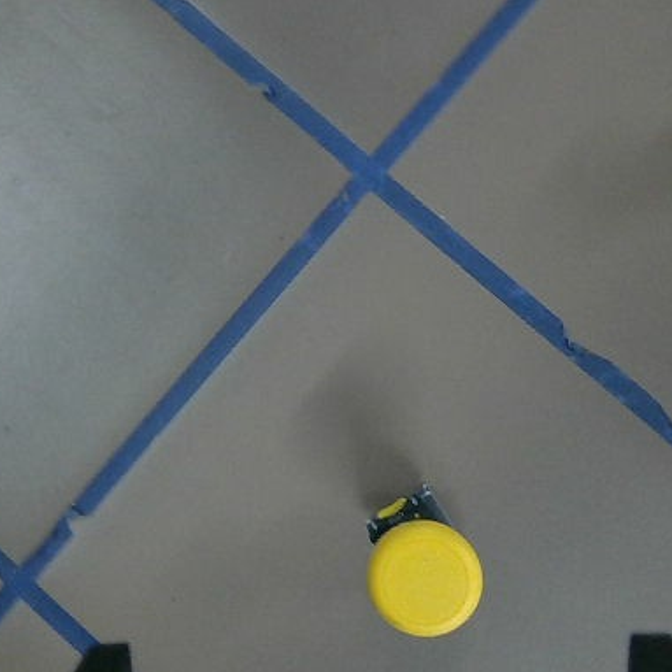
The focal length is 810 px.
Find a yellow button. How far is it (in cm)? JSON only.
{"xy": [425, 569], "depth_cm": 27.0}
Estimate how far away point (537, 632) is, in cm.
34.4
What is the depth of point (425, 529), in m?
0.27
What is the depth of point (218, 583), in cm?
36.1
